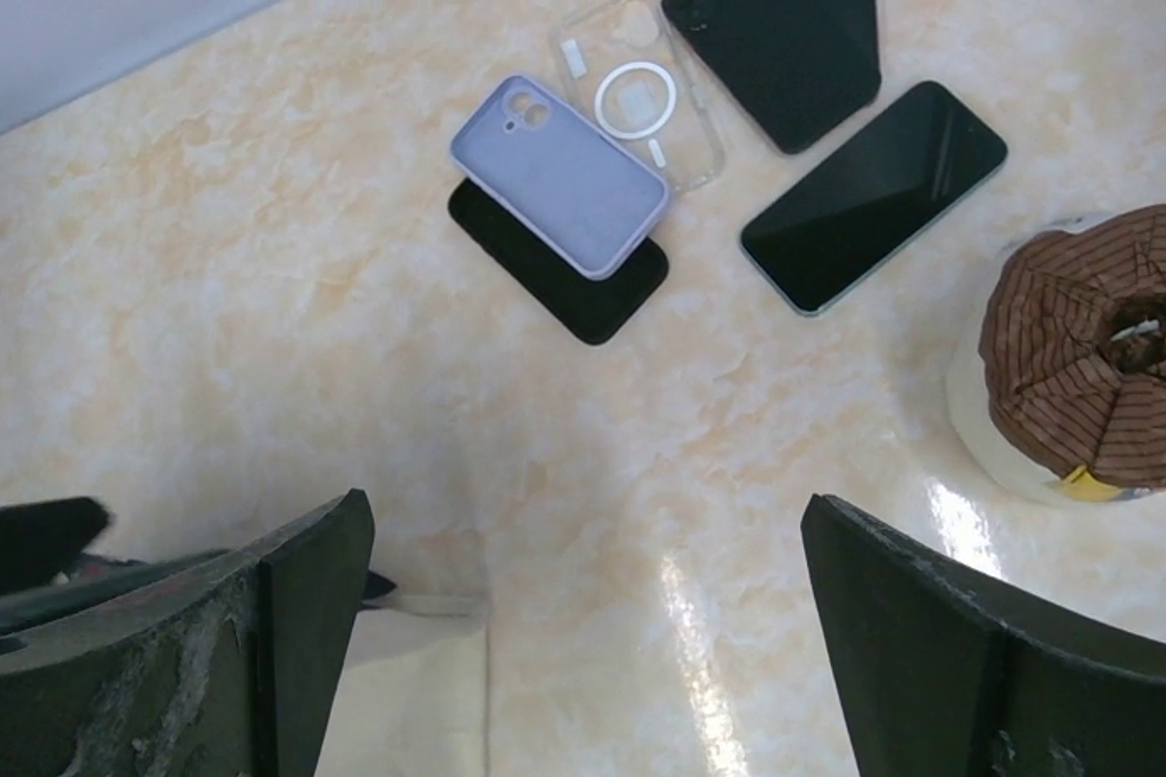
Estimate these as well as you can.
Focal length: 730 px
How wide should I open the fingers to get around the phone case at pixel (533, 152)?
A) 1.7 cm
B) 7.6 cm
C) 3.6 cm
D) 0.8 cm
B

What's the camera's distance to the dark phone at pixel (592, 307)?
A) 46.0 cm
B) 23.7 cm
A

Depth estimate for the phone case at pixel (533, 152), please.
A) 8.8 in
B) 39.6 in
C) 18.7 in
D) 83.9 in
C

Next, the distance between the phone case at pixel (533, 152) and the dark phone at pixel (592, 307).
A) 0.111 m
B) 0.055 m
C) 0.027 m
A

